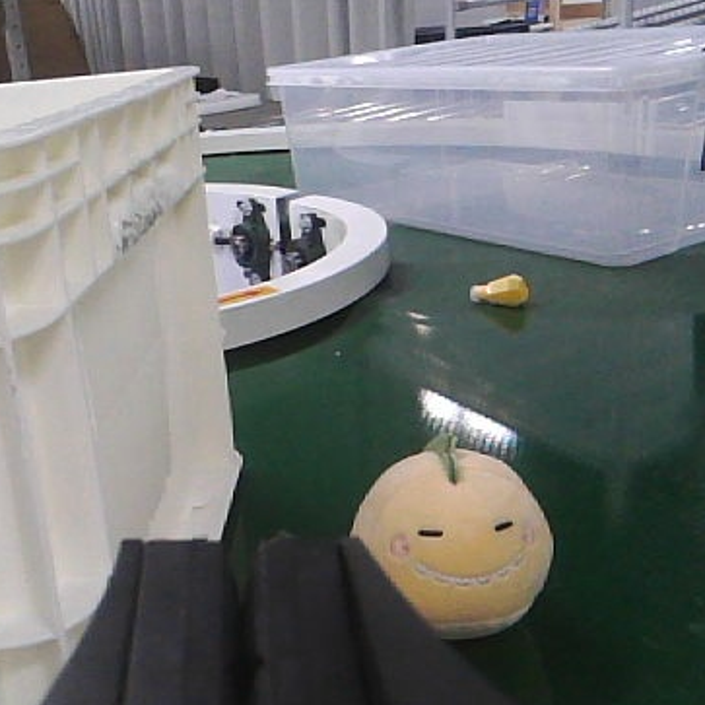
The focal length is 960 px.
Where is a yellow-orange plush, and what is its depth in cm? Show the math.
Pixel: (451, 546)
Endpoints: (397, 462), (527, 612)
Size in the image = √((527 - 397)² + (612 - 462)²) = 198 px
Real size ≈ 7.1 cm
Distance = focal length · real size / size in the image = 960 · 7.1 / 198 = 34.4 cm
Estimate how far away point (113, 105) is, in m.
0.314
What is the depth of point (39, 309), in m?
0.255
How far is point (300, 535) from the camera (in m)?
0.469
